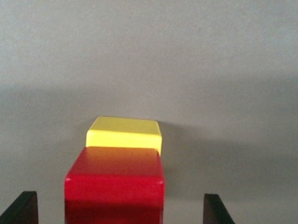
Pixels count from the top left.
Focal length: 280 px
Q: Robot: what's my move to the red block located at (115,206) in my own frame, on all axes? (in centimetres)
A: 0.2 to the left, 1.2 up, 1.9 back
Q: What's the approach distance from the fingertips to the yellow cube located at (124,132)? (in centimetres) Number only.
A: 3.0
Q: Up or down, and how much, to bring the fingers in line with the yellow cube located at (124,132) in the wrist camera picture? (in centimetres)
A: 4.1 up
